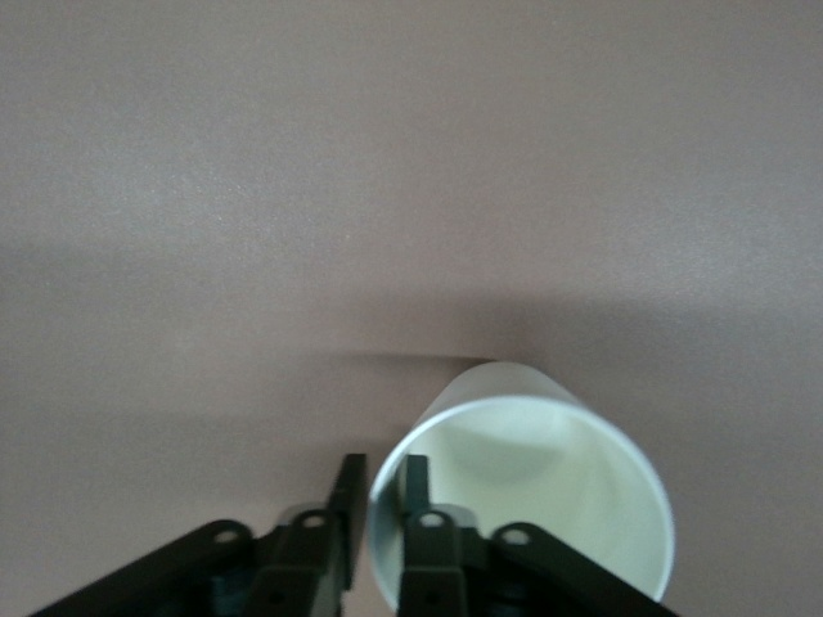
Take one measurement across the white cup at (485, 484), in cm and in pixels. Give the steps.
Actual span ≈ 7.9 cm
Opposite edges: (372, 489), (657, 478)
Span in the image = √((657 - 372)² + (489 - 478)²) = 285 px
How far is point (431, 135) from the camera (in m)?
0.199
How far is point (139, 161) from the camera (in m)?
0.197
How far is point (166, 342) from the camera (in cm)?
20.4
